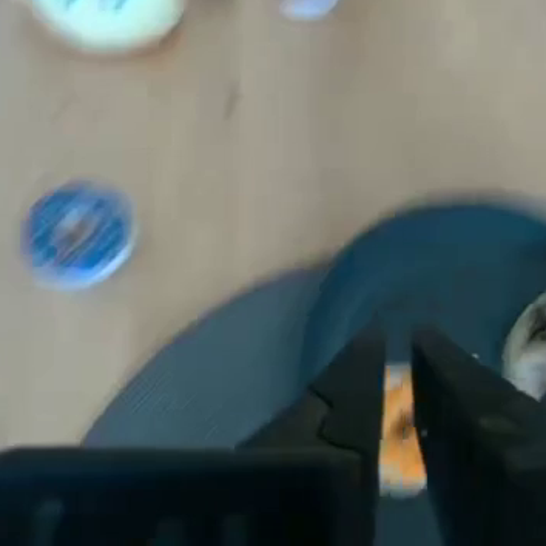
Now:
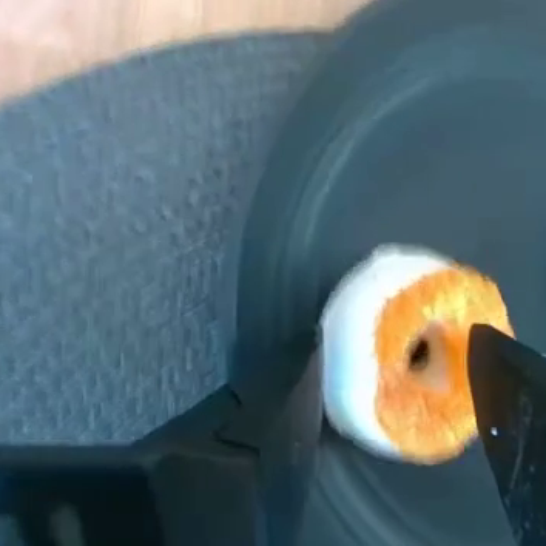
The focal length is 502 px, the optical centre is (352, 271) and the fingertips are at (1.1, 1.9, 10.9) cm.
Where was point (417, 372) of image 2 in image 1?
[404, 438]
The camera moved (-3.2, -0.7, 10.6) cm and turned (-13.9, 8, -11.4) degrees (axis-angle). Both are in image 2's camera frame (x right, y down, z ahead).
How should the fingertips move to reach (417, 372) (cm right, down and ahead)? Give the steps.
In image 1: (404, 438)
Lens distortion: small
With the camera's turn undone = (404, 438) rotated by (13.9, -8, 11.4) degrees = (312, 311)
Shift in x = 312 − 417 = -105 px
Pixels from centre = 312 − 352 = -40 px
Depth = (focal length × move right − pixels from centre × move ahead) / shift = (502 × (-3.2) − (-40) × 10.6) / (-105) = (-1606.4 − (-424)) / (-105) = -1182.4 / (-105) = 11.3 cm
Right of the camera = (x − centre x) × depth / focal length = (417 − 352) × 11.3 / 502 = 1.5 cm
Down from the camera = (y − centre y) × depth / focal length = (372 − 271) × 11.3 / 502 = 2.3 cm
From the fingertips = (right, down, depth) − fingertips = (1.5, 2.3, 11.3) − (1.1, 1.9, 10.9) = (0.4, 0.4, 0.4) cm
Between the fingers? yes
